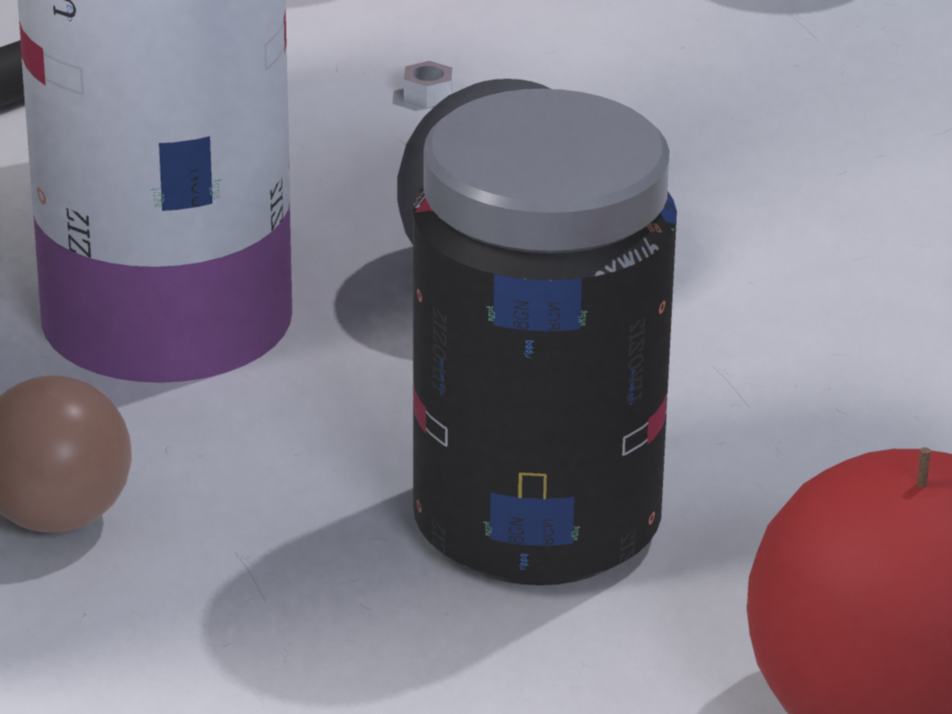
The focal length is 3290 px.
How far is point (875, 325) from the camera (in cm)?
99.7
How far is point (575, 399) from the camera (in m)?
0.85
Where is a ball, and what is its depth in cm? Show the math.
Pixel: (60, 454)
Endpoints: (65, 377), (65, 531)
Size in pixels = 531 - 377 = 154 px
Physical size ≈ 4.2 cm
Depth = focal length * physical size / size in pixels = 3290 * 4.2 / 154 = 89.7 cm
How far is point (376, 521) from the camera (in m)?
0.91
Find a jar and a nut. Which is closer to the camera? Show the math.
Jar: pixel (541, 335), depth ≈ 83.5 cm
Nut: pixel (427, 83), depth ≈ 110.5 cm
Comparison: 83.5 < 110.5
Closer to the camera: jar
